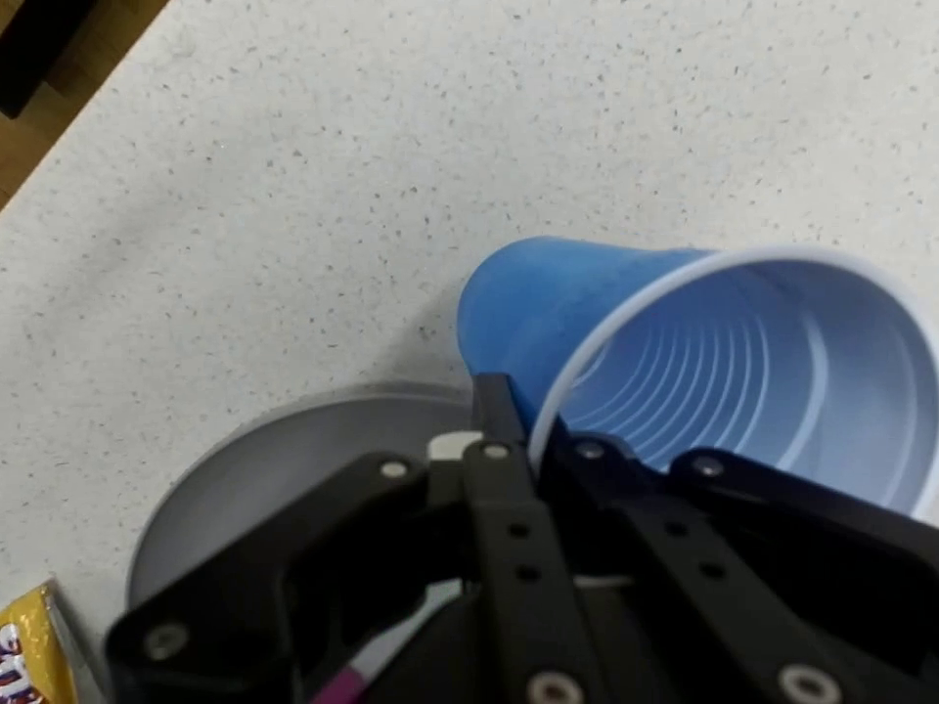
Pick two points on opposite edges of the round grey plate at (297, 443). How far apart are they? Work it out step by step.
Physical size ≈ 16.7 cm
Opposite edges: (139, 541), (441, 388)
Size in the image = √((441 − 139)² + (541 − 388)²) = 339 px
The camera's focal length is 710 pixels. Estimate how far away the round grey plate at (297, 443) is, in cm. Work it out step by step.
Depth = focal length × physical size ÷ size in the image = 710 × 16.7 ÷ 339 = 35.0 cm
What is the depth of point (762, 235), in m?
0.327
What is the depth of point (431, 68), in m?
0.292
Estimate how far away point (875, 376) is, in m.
0.162
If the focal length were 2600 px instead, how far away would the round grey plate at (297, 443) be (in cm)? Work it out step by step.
Depth = focal length × physical size ÷ size in the image = 2600 × 16.7 ÷ 339 = 128.1 cm
